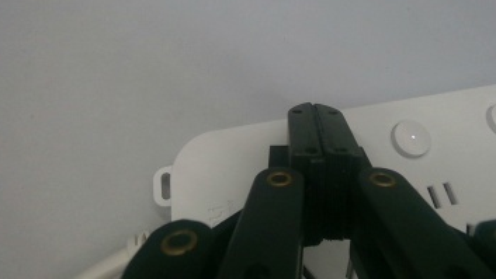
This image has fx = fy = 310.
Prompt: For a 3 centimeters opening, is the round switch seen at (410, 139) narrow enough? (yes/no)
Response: yes

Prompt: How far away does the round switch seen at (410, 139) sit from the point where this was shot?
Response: 11.8 centimeters

